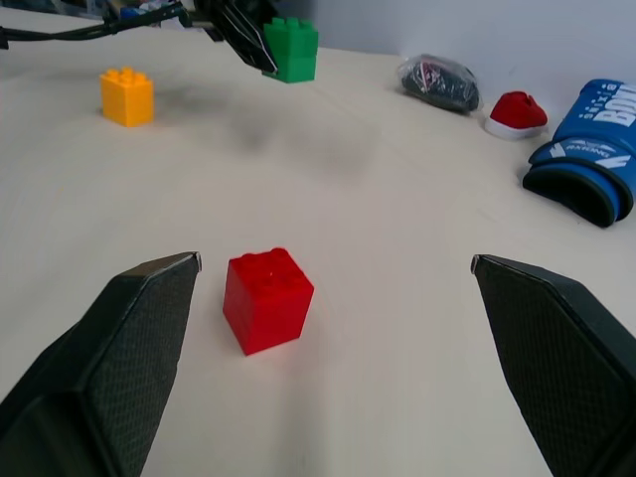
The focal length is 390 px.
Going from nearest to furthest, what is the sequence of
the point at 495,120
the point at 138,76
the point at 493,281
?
the point at 493,281 < the point at 138,76 < the point at 495,120

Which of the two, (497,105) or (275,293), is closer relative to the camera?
(275,293)

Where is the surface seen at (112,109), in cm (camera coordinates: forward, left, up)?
(33.6, 17.3, 11.0)

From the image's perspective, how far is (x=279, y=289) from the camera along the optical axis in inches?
6.92

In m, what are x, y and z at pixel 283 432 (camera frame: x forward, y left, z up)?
(0.164, 0.012, -0.082)

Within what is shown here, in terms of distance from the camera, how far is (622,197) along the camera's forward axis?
1.334ft

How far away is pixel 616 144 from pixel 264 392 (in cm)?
50.0

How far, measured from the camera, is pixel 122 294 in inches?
2.70

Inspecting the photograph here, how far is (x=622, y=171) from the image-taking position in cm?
41.2

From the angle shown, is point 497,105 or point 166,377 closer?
point 166,377

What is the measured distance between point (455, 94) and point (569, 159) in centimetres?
27.6

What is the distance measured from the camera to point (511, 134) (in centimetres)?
60.0

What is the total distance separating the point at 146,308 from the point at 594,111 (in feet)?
2.065

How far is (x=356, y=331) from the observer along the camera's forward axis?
0.217m

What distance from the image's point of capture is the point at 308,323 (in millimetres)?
215

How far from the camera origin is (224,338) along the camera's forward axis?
0.647 feet

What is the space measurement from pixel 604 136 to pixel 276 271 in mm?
481

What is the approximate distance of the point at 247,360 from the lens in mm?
190

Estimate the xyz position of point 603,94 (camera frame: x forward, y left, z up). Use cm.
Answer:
(53.8, -40.4, 19.8)

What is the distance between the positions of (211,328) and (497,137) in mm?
561

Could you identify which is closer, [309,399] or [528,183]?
[309,399]

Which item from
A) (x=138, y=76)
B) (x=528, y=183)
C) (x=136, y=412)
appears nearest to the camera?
(x=136, y=412)
